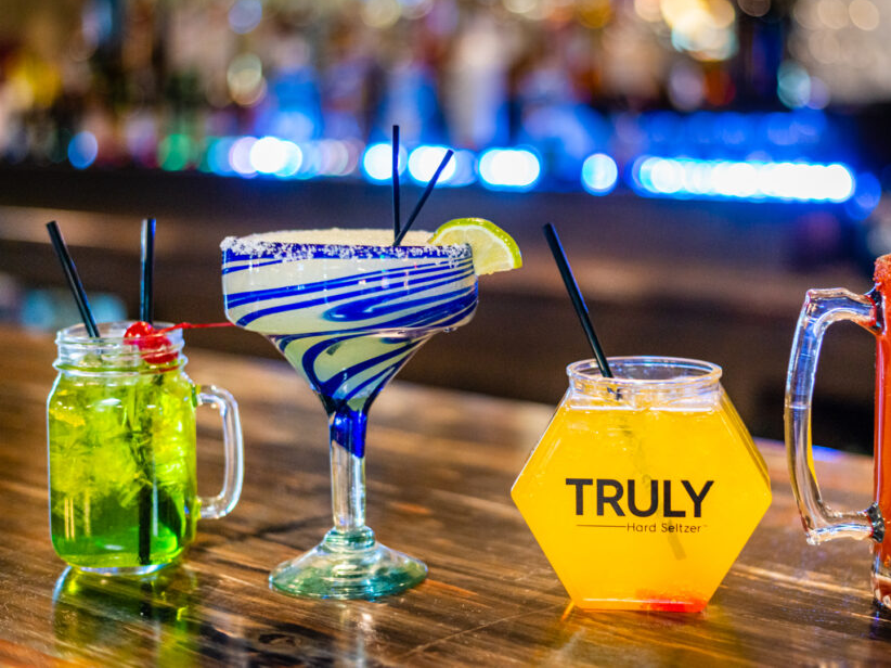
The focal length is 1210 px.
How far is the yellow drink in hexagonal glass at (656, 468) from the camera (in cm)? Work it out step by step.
Endpoints: (510, 492), (771, 492)
Physical size ≈ 17.2 cm
Size in the image = 771 - 510 = 261 px
Distance from the camera = focal length * physical size / size in the image = 1210 * 17.2 / 261 = 79.7 cm
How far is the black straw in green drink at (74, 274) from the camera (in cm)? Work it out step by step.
Endpoints: (50, 221), (97, 338)
Physical size ≈ 9.4 cm
Size in the image = sqrt((97 - 50)^2 + (338 - 221)^2) = 126 px
Distance from the camera = focal length * physical size / size in the image = 1210 * 9.4 / 126 = 90.3 cm
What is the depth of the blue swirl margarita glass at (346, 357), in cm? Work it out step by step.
Endpoints: (348, 229), (348, 599)
Physical size ≈ 25.0 cm
Size in the image = 599 - 229 = 370 px
Distance from the camera = focal length * physical size / size in the image = 1210 * 25.0 / 370 = 81.8 cm
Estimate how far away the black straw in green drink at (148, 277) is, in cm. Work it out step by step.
Endpoints: (148, 218), (146, 322)
Physical size ≈ 7.9 cm
Size in the image = sqrt((148 - 146)^2 + (322 - 218)^2) = 104 px
Distance from the camera = focal length * physical size / size in the image = 1210 * 7.9 / 104 = 91.9 cm
